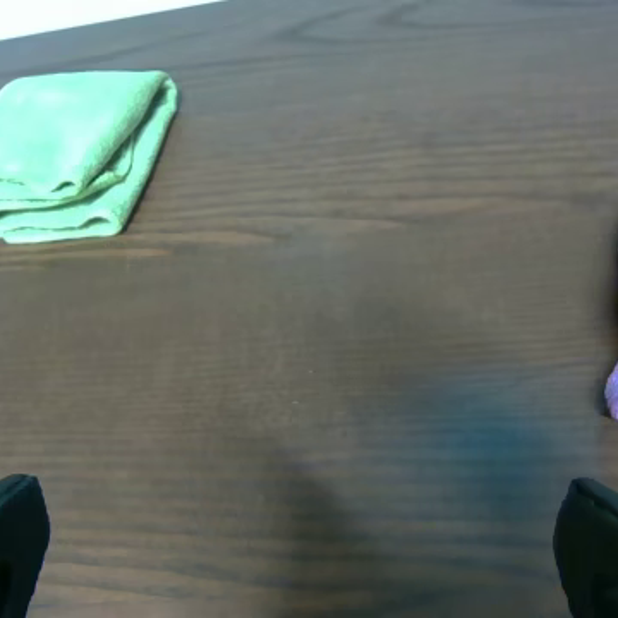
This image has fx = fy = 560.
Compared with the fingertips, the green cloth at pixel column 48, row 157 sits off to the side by 6.2 inches to the left.
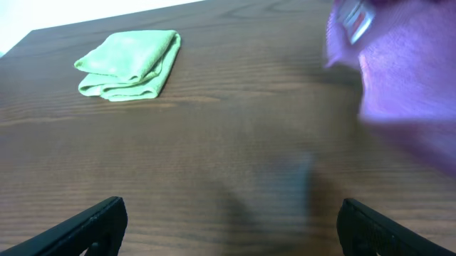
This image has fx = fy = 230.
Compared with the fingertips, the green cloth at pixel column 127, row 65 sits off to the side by 6.2 inches to the left.
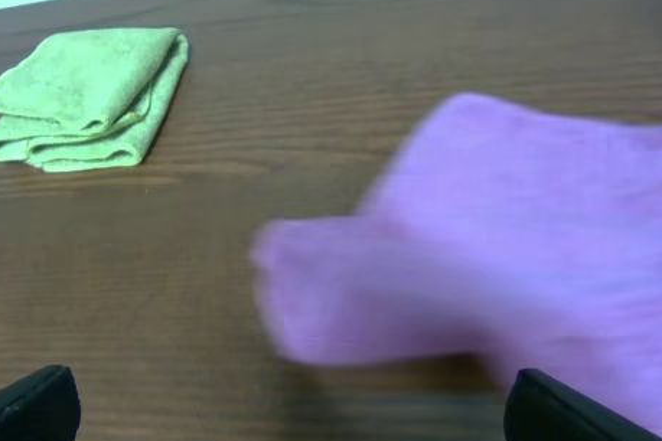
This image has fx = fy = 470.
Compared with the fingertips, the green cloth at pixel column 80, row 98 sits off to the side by 6.2 inches to the left.
